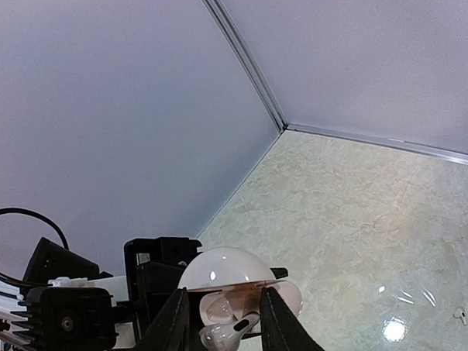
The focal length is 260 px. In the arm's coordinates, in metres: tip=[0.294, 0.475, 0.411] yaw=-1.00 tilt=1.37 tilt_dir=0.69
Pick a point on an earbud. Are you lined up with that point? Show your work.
Earbud: pixel (228, 337)
Where the gripper would land if it went straight down: (243, 311)
Gap right in the picture ≈ -0.007 m
Gap up in the picture ≈ -0.012 m
Picture right, in the arm's axes = (cos(yaw), sin(yaw)) = (cos(-1.00), sin(-1.00)) = (0.540, -0.841)
Picture up, in the arm's axes = (-sin(yaw), cos(yaw)) = (0.841, 0.540)
Move = gap right × picture right + gap up × picture up = -0.007 × (0.540, -0.841) + (-0.012) × (0.841, 0.540) = (-0.014, -0.001) m
Target = tip + move = (0.294, 0.475) + (-0.014, -0.001) = (0.280, 0.474) m
Distance to move = √((-0.014)² + (-0.001)²) = 0.014 m
Lined up (within 0.02 m)? 0.014 < 0.02, so yes
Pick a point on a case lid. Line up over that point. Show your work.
Case lid: pixel (228, 269)
Where the gripper would land if it went straight down: (243, 311)
Gap right in the picture ≈ 0.003 m
Gap up in the picture ≈ 0.012 m
Picture right, in the arm's axes = (cos(yaw), sin(yaw)) = (cos(-1.00), sin(-1.00)) = (0.540, -0.841)
Picture up, in the arm's axes = (-sin(yaw), cos(yaw)) = (0.841, 0.540)
Move = gap right × picture right + gap up × picture up = 0.003 × (0.540, -0.841) + 0.012 × (0.841, 0.540) = (0.012, 0.004) m
Target = tip + move = (0.294, 0.475) + (0.012, 0.004) = (0.306, 0.479) m
Distance to move = √(0.012² + 0.004²) = 0.013 m
Already lined up (within 0.02 m)? 0.013 < 0.02, so yes
